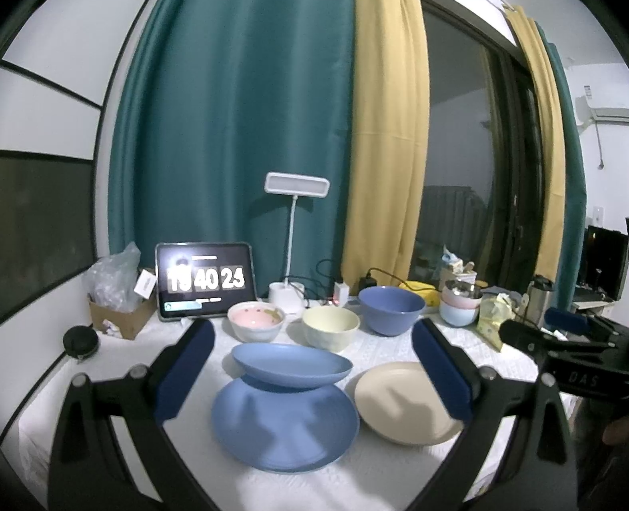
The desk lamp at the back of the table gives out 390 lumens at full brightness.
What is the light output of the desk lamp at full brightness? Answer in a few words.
390 lumens

what is distance of the shallow blue dish located at x=290, y=364 to the camera
Answer in inches. Reply in plain English.
The camera sees the shallow blue dish located at x=290, y=364 at a depth of 15.7 inches.

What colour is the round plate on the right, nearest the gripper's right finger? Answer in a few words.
Cream or beige

Does the flat blue plate located at x=285, y=428 appear deeper in the image than the spot at pixel x=465, y=209? Return a boolean.
False

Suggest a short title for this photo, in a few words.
Gripper Over Table of Dishes

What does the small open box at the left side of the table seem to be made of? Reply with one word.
Cardboard

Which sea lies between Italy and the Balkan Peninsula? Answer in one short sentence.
The Adriatic Sea lies between Italy and the Balkan Peninsula.

